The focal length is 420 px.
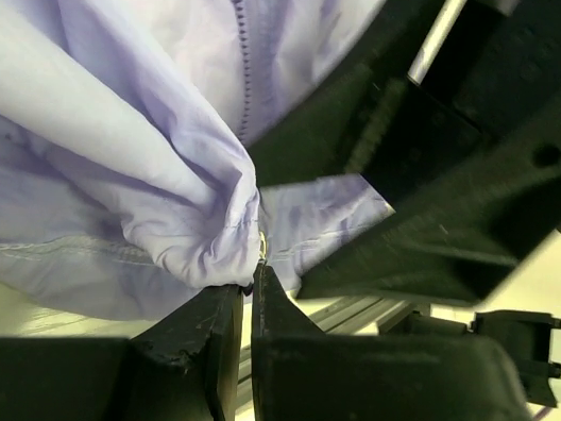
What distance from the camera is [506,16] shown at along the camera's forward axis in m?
0.156

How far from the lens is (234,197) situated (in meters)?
0.124

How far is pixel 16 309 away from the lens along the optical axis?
120mm

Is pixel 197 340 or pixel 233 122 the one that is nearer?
pixel 197 340

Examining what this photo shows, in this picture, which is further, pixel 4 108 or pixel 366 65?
pixel 366 65

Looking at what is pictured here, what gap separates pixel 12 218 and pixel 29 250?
0.035ft

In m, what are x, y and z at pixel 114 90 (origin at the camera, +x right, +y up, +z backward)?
(-0.046, 0.033, -0.114)

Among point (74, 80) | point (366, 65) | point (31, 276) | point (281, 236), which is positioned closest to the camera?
point (74, 80)

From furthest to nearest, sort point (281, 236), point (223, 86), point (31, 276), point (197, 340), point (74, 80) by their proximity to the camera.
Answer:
1. point (281, 236)
2. point (223, 86)
3. point (31, 276)
4. point (74, 80)
5. point (197, 340)

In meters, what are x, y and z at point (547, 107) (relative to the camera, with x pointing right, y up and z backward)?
(0.079, 0.030, -0.127)

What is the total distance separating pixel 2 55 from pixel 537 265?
75.0 centimetres

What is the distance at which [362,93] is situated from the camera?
0.169 m

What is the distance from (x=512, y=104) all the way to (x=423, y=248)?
63 millimetres

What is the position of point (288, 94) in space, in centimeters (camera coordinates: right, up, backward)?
(0.4, 6.1, -22.3)

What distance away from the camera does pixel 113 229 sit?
0.140 meters

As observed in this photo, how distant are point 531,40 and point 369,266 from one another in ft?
0.317

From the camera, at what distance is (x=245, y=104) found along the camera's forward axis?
0.213 meters

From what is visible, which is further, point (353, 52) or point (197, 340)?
point (353, 52)

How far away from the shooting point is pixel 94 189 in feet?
0.407

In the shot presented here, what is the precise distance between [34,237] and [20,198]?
0.012 metres

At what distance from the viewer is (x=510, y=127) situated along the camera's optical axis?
0.155 metres

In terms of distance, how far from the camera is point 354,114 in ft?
0.573
